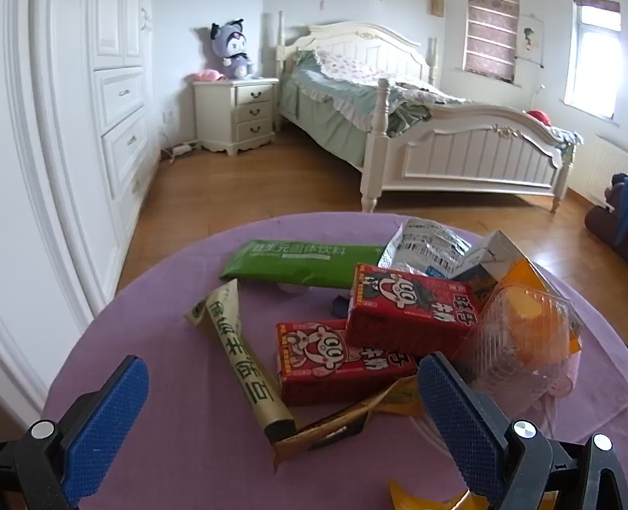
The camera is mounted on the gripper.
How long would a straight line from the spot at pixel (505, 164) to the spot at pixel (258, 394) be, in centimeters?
about 218 cm
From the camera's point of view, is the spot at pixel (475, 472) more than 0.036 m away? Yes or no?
yes
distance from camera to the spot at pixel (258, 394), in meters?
about 0.16 m
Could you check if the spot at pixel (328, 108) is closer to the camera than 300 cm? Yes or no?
yes
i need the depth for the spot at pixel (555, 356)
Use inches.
about 5 in
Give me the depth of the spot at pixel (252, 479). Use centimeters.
about 15 cm
